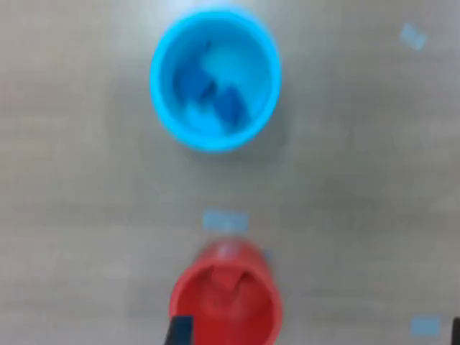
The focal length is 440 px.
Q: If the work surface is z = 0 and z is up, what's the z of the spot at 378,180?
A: about 0.0 centimeters
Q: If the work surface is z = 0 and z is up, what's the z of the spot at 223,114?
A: about 2.2 centimeters
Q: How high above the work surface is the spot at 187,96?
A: about 1.8 centimeters
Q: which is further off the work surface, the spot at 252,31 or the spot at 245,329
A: the spot at 252,31
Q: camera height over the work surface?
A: about 41.1 centimeters
